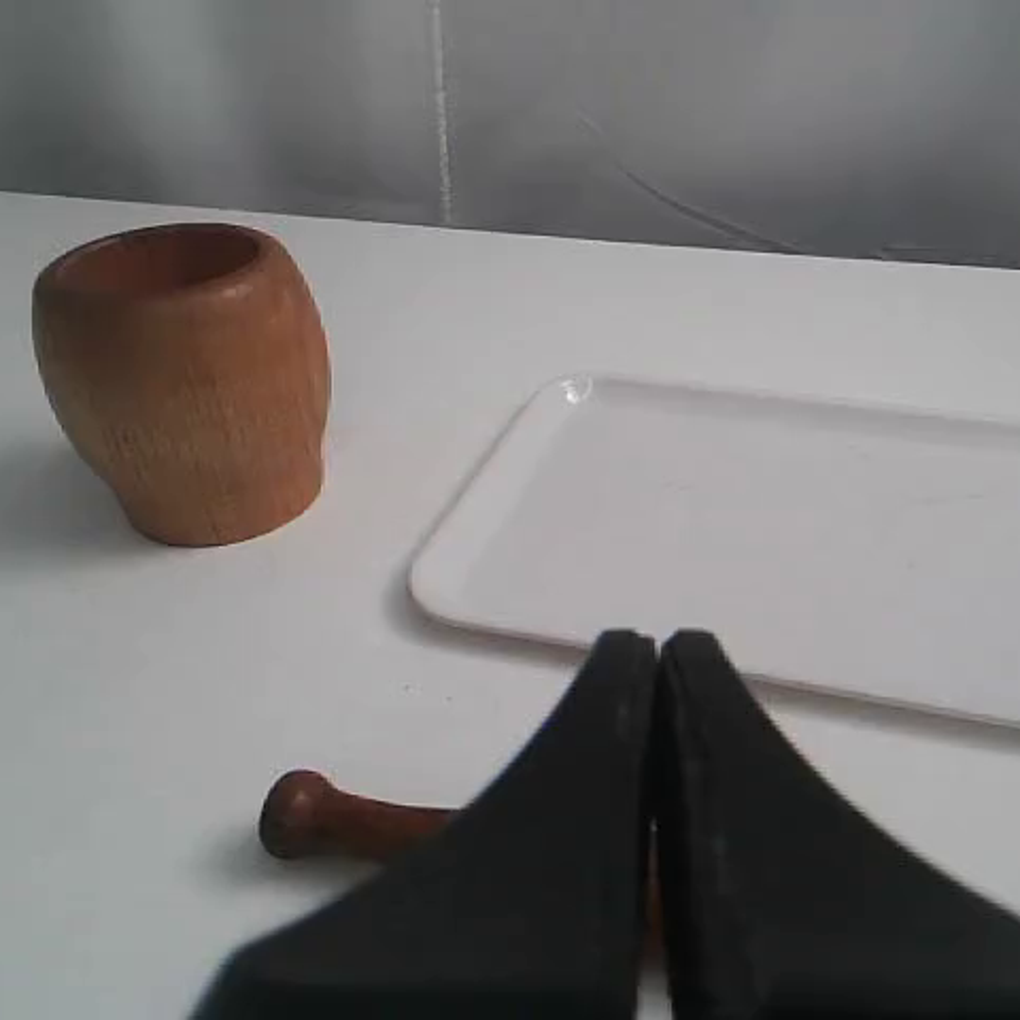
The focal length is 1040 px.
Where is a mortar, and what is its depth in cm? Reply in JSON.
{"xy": [181, 385], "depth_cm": 38.7}
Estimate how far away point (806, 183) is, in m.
0.78
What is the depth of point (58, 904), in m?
0.30
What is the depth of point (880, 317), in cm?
63.0
